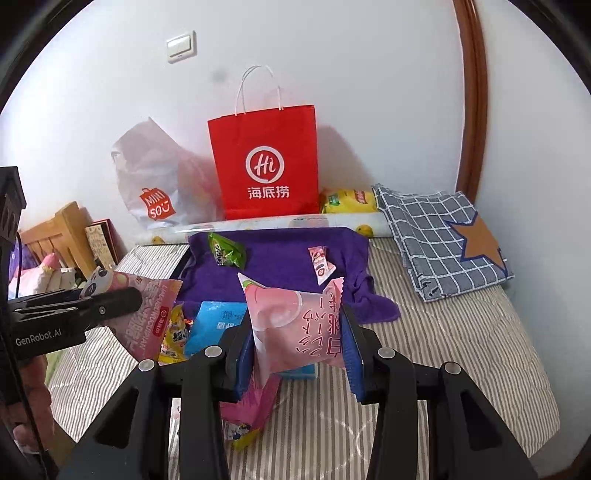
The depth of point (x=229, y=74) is 0.419m.
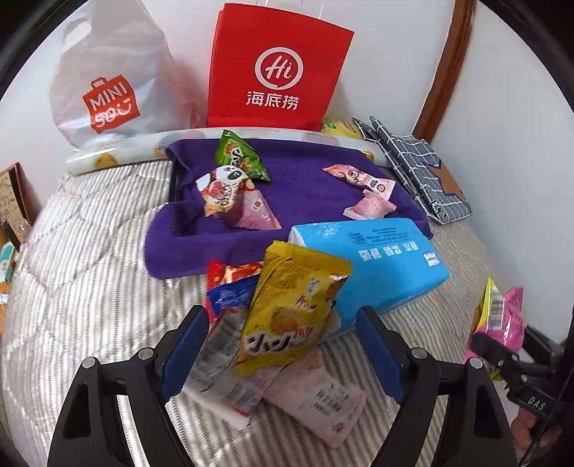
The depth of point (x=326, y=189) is 0.311m.
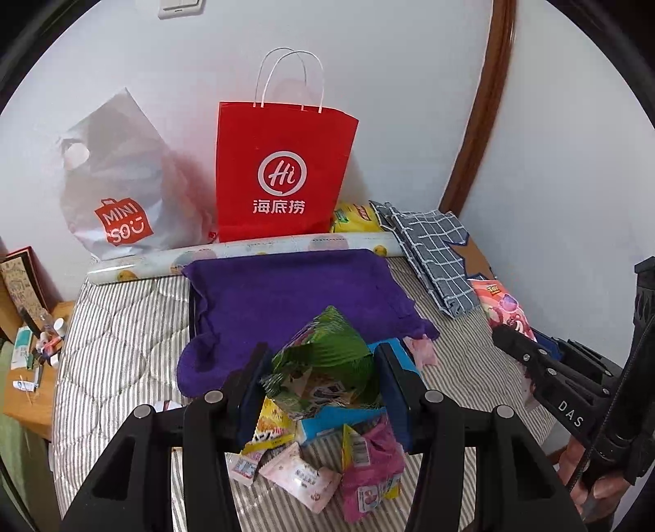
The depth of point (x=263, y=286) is 0.399m.
